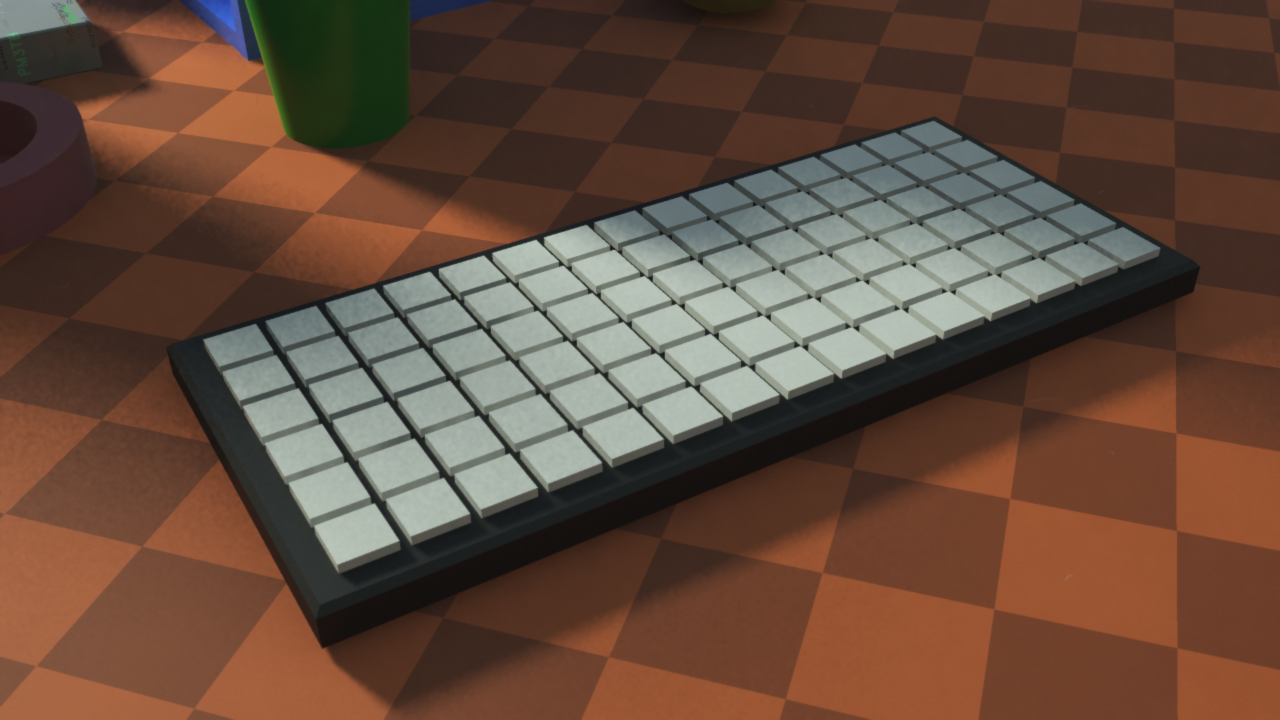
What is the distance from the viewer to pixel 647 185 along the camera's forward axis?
51.6 cm

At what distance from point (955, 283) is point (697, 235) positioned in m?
0.085

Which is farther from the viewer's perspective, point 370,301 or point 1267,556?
point 370,301

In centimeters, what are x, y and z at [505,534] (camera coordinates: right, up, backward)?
(-3.4, -4.3, -34.0)

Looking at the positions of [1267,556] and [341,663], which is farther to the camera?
[1267,556]

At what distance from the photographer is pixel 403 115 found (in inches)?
21.81

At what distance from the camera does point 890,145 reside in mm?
504

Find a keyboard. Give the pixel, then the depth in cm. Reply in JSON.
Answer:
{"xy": [643, 360], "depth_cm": 39.4}

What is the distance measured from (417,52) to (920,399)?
1.066ft

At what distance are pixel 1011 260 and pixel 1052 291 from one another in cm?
2.0

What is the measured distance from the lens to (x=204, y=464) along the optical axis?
383 mm

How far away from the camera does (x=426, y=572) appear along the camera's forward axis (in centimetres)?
33.0

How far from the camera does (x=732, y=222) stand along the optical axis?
1.505 feet

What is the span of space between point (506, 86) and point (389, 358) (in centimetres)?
22.5

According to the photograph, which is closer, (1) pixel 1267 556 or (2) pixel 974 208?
(1) pixel 1267 556

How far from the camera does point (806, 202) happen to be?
0.469 m

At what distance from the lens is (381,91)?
1.755 ft

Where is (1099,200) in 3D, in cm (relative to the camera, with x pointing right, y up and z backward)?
(17.0, 5.9, -50.4)
